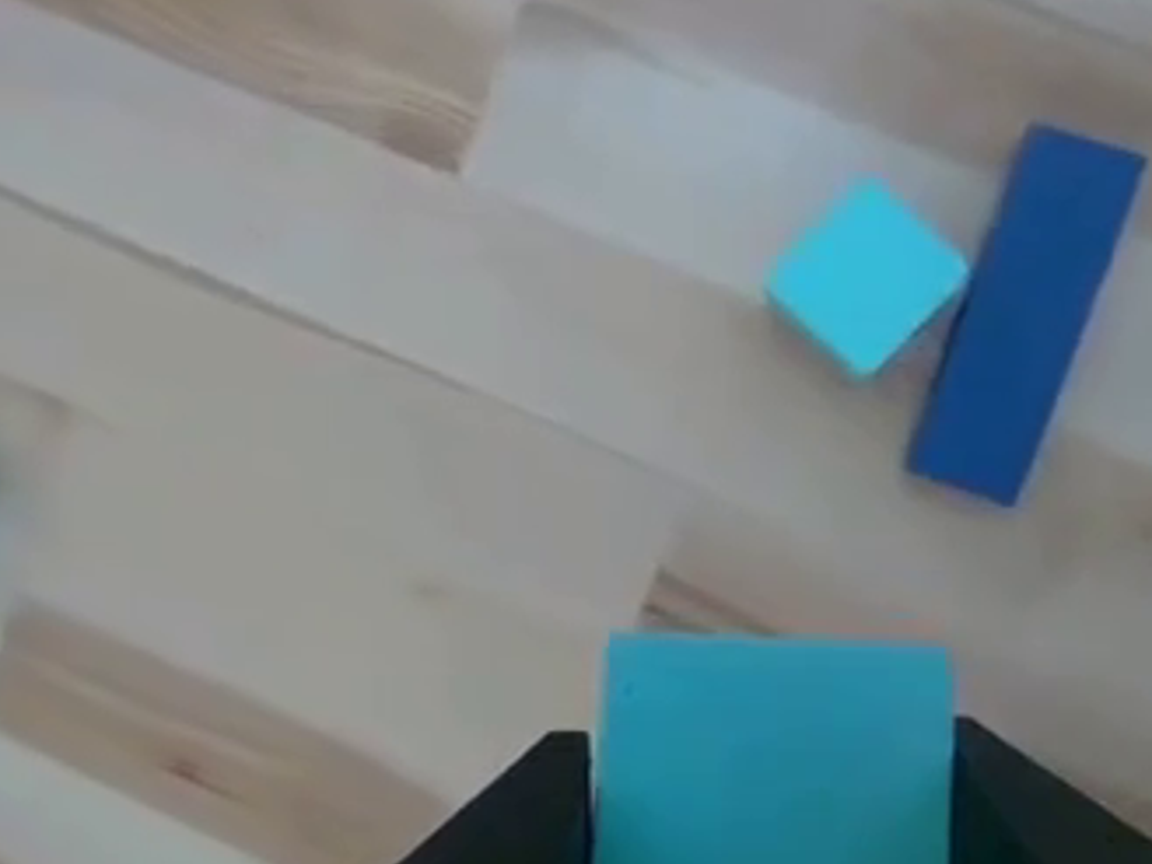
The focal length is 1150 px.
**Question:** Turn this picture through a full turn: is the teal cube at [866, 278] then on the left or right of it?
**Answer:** Right

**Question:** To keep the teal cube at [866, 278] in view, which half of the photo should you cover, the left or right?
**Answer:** Left

